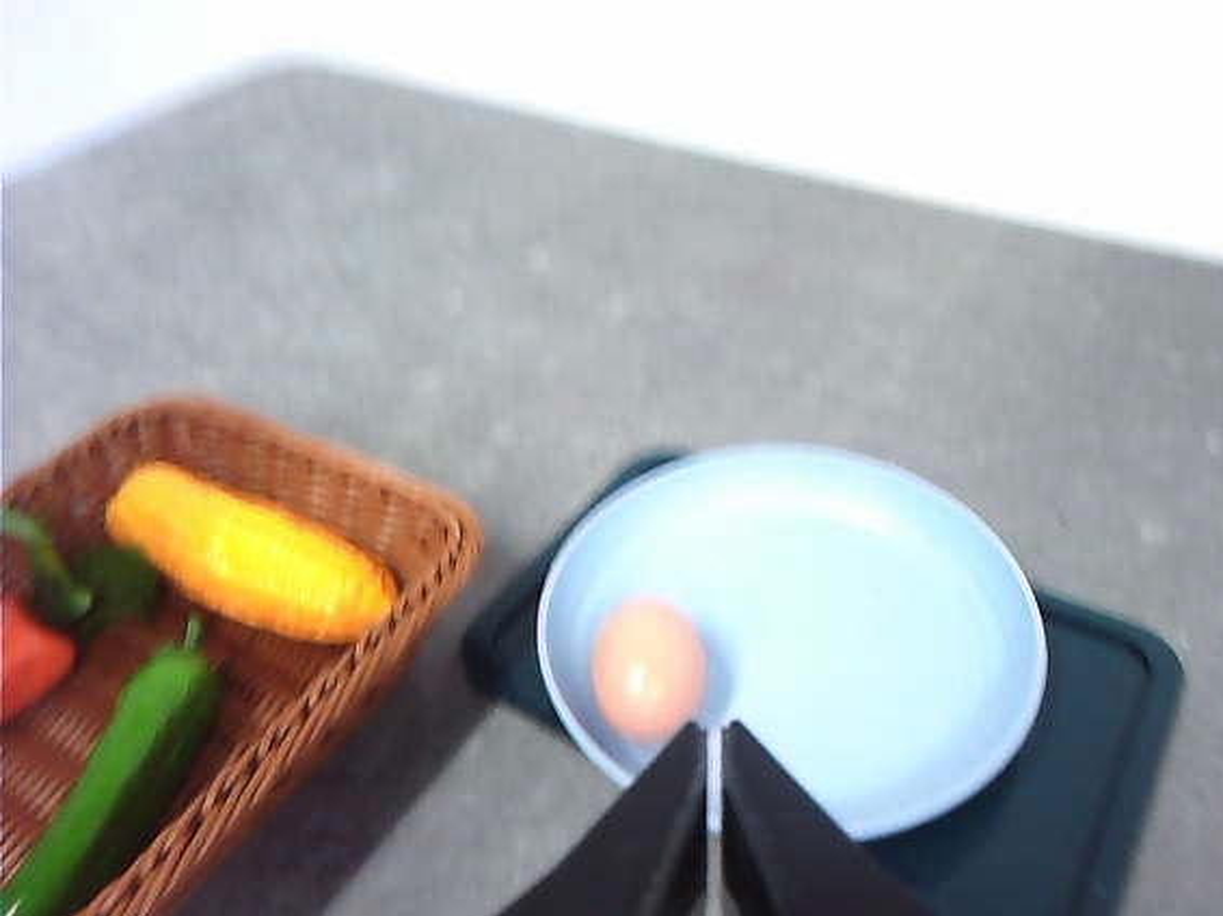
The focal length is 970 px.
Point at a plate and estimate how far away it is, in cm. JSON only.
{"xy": [867, 616], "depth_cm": 41.7}
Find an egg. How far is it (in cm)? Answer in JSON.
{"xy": [651, 653], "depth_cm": 35.8}
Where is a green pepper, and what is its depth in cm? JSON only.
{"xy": [137, 768], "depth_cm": 33.4}
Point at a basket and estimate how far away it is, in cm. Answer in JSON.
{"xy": [281, 729], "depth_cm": 32.0}
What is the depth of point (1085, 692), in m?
0.40
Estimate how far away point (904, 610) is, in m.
0.42
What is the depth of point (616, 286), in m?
0.64
